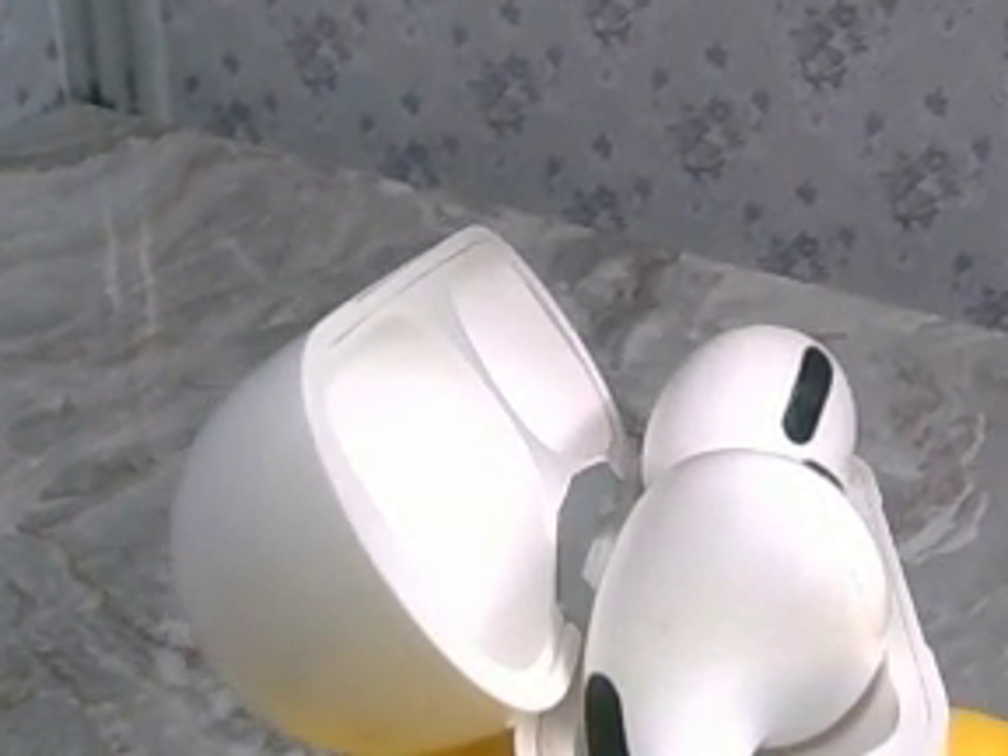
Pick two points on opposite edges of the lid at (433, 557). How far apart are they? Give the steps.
True span ≈ 2.3 cm
Edge pixels: (291, 344), (534, 708)
Span in pixels = √((534 - 291)² + (708 - 344)²) = 438 px
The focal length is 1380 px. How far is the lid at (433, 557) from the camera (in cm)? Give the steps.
Distance from the camera = focal length · true span / span in pixels = 1380 · 2.3 / 438 = 7.2 cm
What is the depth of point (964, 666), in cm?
46.0
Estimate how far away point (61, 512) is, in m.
0.47
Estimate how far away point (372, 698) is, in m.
0.07
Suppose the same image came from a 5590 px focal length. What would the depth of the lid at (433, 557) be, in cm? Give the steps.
Distance from the camera = focal length · true span / span in pixels = 5590 · 2.3 / 438 = 29.4 cm
